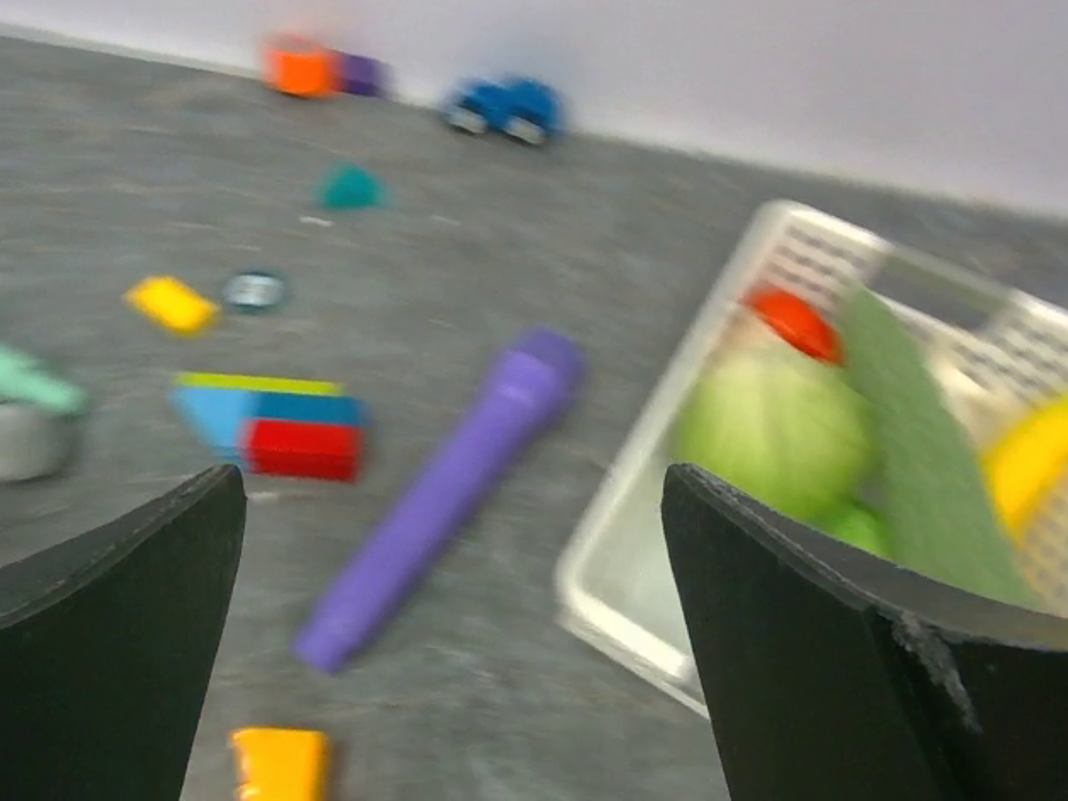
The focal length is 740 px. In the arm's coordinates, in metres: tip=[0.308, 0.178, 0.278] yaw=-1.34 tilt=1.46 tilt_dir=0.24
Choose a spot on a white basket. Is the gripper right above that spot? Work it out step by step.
White basket: pixel (1038, 349)
Going straight down, the gripper lands at: (463, 713)
Error right in the image ~ 0.330 m
Error up in the image ~ 0.184 m
Image right, in the arm's axes = (cos(yaw), sin(yaw)) = (cos(-1.34), sin(-1.34)) = (0.229, -0.973)
Image up, in the arm's axes = (-sin(yaw), cos(yaw)) = (0.973, 0.229)
Move = error right * image right + error up * image up = 0.330 * (0.229, -0.973) + 0.184 * (0.973, 0.229) = (0.255, -0.279) m
New position = tip + move = (0.308, 0.178) + (0.255, -0.279) = (0.563, -0.101) m
Length of the move = sqrt(0.255**2 + (-0.279)**2) = 0.378 m
Lined up (within 0.02 m)? 0.378 >= 0.02, so no
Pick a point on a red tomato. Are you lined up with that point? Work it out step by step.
Red tomato: pixel (778, 306)
Going straight down, the gripper lands at: (463, 713)
Error right in the image ~ 0.200 m
Error up in the image ~ 0.235 m
Image right, in the arm's axes = (cos(yaw), sin(yaw)) = (cos(-1.34), sin(-1.34)) = (0.229, -0.973)
Image up, in the arm's axes = (-sin(yaw), cos(yaw)) = (0.973, 0.229)
Move = error right * image right + error up * image up = 0.200 * (0.229, -0.973) + 0.235 * (0.973, 0.229) = (0.274, -0.141) m
New position = tip + move = (0.308, 0.178) + (0.274, -0.141) = (0.582, 0.037) m
Length of the move = sqrt(0.274**2 + (-0.141)**2) = 0.308 m
Lined up (within 0.02 m)? 0.308 >= 0.02, so no
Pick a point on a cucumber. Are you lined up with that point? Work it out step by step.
Cucumber: pixel (937, 511)
Going straight down, the gripper lands at: (463, 713)
Error right in the image ~ 0.228 m
Error up in the image ~ 0.079 m
Image right, in the arm's axes = (cos(yaw), sin(yaw)) = (cos(-1.34), sin(-1.34)) = (0.229, -0.973)
Image up, in the arm's axes = (-sin(yaw), cos(yaw)) = (0.973, 0.229)
Move = error right * image right + error up * image up = 0.228 * (0.229, -0.973) + 0.079 * (0.973, 0.229) = (0.129, -0.204) m
New position = tip + move = (0.308, 0.178) + (0.129, -0.204) = (0.437, -0.026) m
Length of the move = sqrt(0.129**2 + (-0.204)**2) = 0.241 m
Lined up (within 0.02 m)? 0.241 >= 0.02, so no
